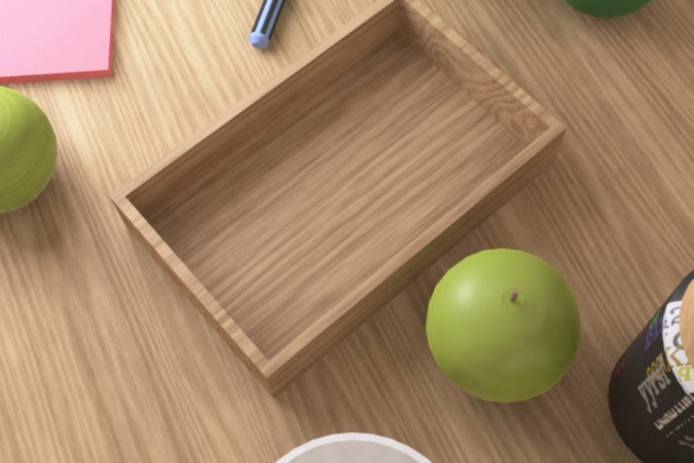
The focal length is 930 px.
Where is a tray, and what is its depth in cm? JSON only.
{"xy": [337, 185], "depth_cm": 45.9}
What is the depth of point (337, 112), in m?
0.48
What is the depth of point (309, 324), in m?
0.43
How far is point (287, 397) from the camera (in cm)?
41.7
